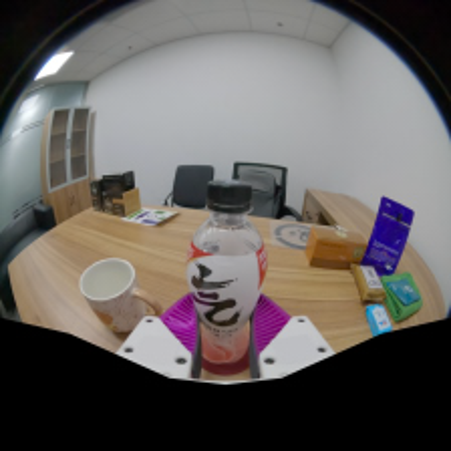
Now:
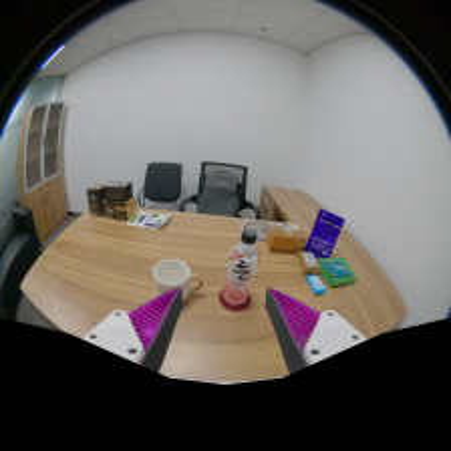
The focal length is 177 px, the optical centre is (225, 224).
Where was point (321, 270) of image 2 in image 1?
[386, 296]
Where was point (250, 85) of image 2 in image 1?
[281, 80]
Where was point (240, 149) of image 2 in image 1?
[278, 150]
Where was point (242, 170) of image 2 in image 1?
[280, 170]
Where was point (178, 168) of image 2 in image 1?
[209, 170]
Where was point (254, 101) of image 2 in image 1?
[288, 97]
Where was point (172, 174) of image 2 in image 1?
[202, 176]
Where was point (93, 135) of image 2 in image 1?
[122, 139]
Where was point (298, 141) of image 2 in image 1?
[341, 140]
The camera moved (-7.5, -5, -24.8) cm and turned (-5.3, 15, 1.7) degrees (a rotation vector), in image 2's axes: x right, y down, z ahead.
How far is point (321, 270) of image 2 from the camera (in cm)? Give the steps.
Match in image 1: (386, 296)
Lens distortion: too large to triangulate
Depth ≈ 57.3 cm
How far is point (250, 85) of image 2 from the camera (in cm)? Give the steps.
Match in image 1: (281, 80)
Lens distortion: too large to triangulate
Depth ≈ 139.6 cm
